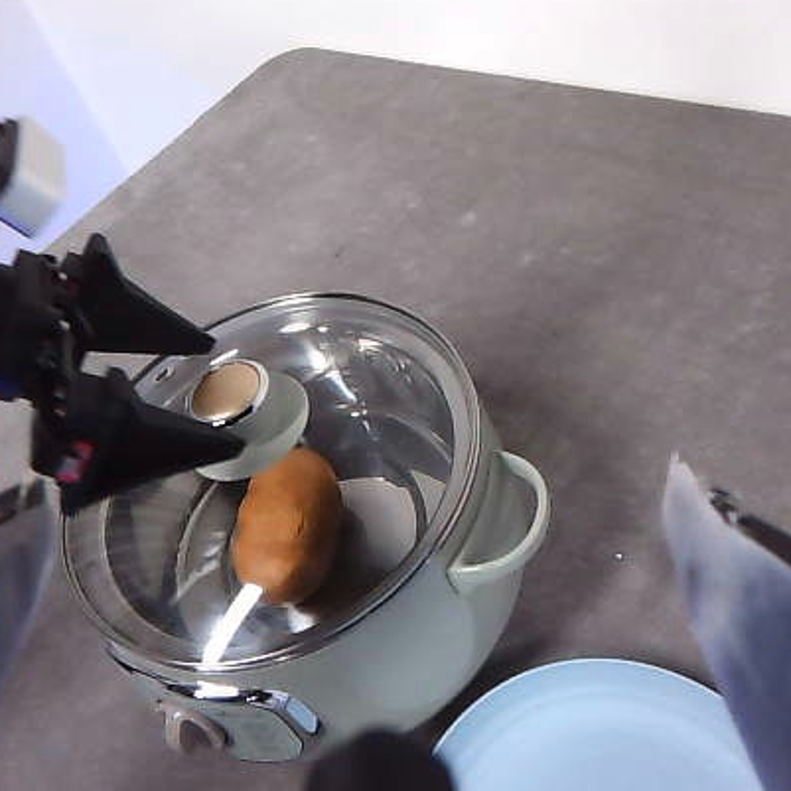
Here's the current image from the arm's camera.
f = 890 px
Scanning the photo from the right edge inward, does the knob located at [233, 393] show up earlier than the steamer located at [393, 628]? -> no
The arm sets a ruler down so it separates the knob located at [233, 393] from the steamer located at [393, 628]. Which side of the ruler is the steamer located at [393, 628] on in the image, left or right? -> right
